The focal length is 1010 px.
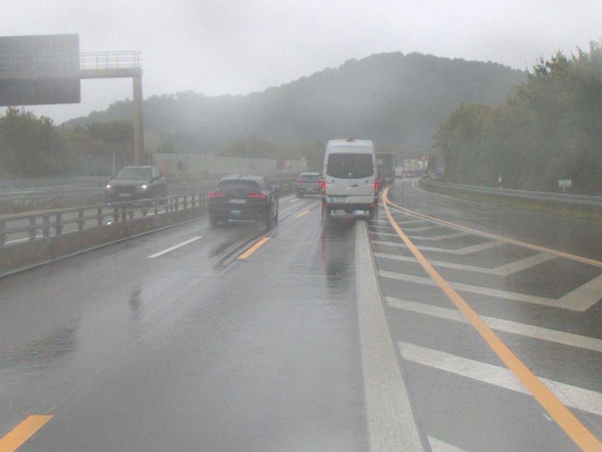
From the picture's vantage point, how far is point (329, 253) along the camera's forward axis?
33841 millimetres

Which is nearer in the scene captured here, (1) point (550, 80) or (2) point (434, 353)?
(2) point (434, 353)

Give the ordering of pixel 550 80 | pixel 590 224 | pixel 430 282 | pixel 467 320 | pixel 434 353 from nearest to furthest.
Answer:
pixel 434 353 → pixel 467 320 → pixel 430 282 → pixel 590 224 → pixel 550 80

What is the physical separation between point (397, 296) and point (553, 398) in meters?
5.75

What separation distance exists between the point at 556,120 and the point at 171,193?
31.3 metres

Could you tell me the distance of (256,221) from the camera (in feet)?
92.6

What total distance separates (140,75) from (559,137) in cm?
2667

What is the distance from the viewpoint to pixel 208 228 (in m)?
28.0

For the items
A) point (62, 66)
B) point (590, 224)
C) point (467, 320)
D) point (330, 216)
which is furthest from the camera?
point (62, 66)

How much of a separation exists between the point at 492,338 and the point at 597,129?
37.9 metres

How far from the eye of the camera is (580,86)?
46.5 metres

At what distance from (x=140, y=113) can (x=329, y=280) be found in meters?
32.9

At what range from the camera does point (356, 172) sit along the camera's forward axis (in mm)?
33728

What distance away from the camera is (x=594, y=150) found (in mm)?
45703

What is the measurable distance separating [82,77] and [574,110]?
31.9 metres

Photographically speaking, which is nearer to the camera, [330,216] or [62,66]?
[330,216]

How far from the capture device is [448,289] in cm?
1373

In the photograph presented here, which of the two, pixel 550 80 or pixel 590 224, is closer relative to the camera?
pixel 590 224

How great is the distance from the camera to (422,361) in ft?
27.8

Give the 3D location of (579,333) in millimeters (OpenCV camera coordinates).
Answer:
(2790, 1027, 10017)

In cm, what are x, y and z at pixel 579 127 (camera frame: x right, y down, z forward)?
(1348, -454, 4784)

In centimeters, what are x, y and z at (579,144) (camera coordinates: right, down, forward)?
(1352, -374, 4796)

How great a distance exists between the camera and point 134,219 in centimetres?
2427
